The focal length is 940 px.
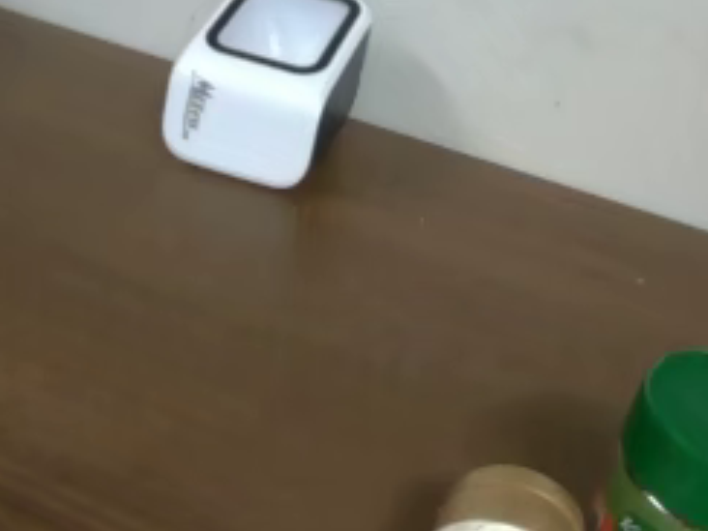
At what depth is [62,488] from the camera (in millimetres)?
331

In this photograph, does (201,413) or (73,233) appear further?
(73,233)

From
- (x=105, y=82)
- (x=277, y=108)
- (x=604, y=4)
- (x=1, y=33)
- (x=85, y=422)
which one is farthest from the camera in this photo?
(x=1, y=33)

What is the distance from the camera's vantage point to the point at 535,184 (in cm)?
61.7

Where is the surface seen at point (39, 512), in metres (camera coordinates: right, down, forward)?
(-0.103, 0.081, 0.321)

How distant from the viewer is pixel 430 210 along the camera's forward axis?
56.3cm

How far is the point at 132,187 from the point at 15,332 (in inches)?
5.69

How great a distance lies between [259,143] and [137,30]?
21.6 cm

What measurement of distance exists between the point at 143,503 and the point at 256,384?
79mm

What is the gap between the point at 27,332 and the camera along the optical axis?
400mm

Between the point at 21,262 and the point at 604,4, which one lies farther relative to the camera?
the point at 604,4

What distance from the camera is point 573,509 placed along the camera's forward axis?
29.9 cm

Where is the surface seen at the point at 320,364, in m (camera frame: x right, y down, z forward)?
(-0.014, 0.043, 0.415)

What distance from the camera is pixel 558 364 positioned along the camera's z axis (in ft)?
1.460

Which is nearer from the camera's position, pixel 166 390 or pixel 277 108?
pixel 166 390

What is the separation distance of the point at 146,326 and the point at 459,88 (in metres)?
0.303

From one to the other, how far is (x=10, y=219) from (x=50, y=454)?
0.168m

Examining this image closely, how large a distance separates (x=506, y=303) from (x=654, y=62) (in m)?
0.205

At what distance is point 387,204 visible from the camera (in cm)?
55.7

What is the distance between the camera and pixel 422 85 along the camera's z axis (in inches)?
25.05

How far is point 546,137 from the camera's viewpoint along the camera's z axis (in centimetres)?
62.1

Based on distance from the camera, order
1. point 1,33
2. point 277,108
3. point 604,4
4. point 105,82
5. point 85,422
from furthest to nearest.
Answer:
point 1,33 → point 105,82 → point 604,4 → point 277,108 → point 85,422

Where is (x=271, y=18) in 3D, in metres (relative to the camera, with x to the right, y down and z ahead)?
(-0.049, -0.149, 0.567)
